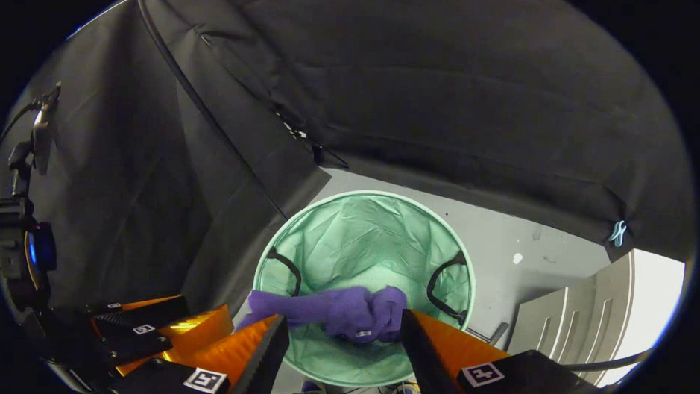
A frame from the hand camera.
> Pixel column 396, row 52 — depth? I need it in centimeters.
roughly 52.6 cm
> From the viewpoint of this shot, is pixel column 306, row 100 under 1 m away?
yes
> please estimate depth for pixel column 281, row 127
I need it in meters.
roughly 0.878 m
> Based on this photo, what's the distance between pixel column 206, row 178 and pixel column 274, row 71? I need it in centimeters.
roughly 51.4 cm
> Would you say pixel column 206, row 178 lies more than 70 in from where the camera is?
no
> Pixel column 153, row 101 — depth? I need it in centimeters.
roughly 54.8 cm
